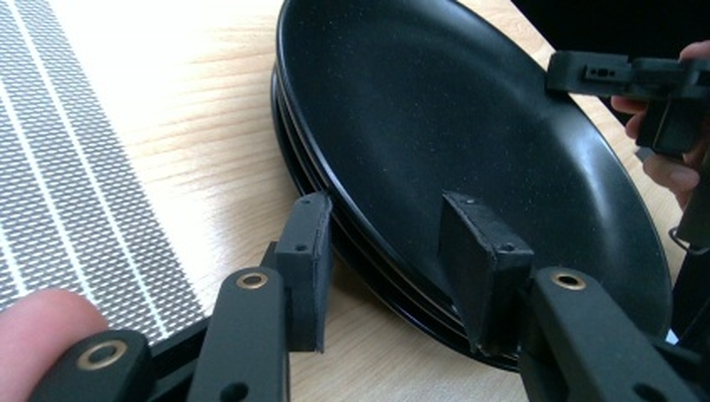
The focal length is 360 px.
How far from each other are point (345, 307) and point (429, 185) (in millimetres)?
74

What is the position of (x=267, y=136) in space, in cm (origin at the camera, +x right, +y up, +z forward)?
(-4.0, 2.9, 16.4)

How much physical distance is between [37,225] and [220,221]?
0.170 ft

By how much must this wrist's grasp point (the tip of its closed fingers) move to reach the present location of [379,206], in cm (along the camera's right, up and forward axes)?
(0.0, 0.5, 3.5)

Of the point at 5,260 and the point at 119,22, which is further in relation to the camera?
the point at 119,22

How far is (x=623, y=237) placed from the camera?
0.200 meters

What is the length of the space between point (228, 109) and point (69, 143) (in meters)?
0.060

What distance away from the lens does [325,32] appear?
0.172 meters

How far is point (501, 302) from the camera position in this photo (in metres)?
0.074

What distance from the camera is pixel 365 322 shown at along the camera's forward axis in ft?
0.466

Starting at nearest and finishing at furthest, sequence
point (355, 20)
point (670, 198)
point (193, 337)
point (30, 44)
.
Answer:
point (193, 337)
point (30, 44)
point (355, 20)
point (670, 198)

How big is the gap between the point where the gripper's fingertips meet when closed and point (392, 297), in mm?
22

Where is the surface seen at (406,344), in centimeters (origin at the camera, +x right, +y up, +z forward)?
(2.0, -5.7, 14.5)

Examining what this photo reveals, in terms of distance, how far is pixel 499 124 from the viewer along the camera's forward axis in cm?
22.8

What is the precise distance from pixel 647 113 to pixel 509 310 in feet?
0.771

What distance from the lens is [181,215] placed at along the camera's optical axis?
0.128 m

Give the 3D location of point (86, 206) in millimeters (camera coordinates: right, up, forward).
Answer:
(-86, -2, 115)

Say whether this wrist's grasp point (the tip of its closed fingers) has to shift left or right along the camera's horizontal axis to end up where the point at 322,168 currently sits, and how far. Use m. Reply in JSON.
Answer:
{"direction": "left", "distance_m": 0.019}

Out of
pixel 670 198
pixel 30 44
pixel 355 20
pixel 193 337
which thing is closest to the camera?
pixel 193 337

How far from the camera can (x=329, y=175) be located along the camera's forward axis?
10.0 cm

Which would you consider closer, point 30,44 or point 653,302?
point 30,44

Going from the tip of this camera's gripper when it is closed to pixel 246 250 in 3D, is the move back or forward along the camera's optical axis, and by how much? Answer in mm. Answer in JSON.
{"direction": "forward", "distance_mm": 20}

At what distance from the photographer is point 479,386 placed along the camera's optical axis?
0.499ft

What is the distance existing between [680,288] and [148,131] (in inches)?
14.36

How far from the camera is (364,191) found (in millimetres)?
147

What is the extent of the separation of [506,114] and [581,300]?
194 mm
